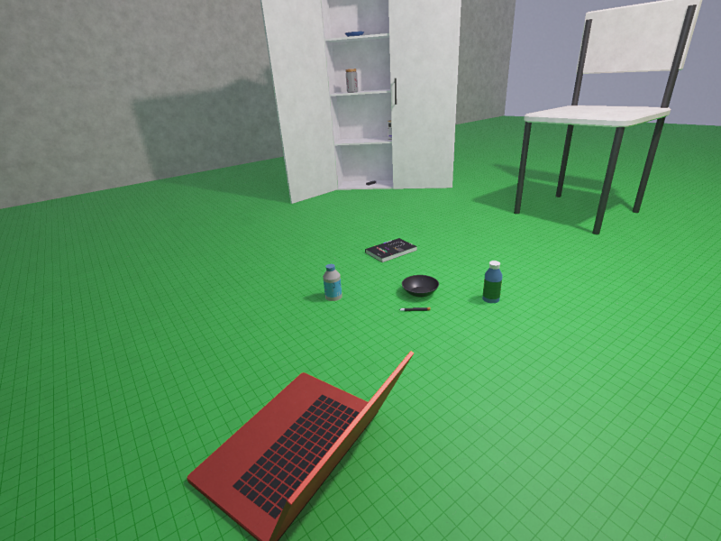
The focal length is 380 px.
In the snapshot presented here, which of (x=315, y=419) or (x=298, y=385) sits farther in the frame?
(x=298, y=385)

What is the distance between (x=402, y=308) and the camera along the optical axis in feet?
3.949

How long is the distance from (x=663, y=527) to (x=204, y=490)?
775 millimetres

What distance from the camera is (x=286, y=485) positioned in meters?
0.703

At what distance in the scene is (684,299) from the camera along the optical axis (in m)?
1.166

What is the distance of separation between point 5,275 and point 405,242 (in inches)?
67.32

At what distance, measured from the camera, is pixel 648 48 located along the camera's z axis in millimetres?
1601

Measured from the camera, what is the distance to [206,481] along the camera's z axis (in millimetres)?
722

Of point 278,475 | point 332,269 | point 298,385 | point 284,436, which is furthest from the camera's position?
point 332,269

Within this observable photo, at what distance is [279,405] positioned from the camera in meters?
0.877

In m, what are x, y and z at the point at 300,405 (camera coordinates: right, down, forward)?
(-0.136, 0.306, 0.873)

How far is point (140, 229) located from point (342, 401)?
5.669 feet

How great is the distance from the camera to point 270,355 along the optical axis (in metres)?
1.055

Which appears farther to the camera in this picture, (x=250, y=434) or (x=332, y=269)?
(x=332, y=269)

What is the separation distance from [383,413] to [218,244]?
49.76 inches

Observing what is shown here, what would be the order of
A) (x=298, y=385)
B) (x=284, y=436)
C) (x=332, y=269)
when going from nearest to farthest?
(x=284, y=436) < (x=298, y=385) < (x=332, y=269)

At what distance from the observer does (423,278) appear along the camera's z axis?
4.382 feet

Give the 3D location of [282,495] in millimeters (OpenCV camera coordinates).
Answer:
(-139, 402, 688)

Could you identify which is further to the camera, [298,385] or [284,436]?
[298,385]

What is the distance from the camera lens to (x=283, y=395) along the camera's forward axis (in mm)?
904

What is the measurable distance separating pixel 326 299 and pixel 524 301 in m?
0.638

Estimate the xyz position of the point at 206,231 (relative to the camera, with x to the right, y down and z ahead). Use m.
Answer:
(-0.789, -0.201, 1.973)

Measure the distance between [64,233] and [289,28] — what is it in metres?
1.623
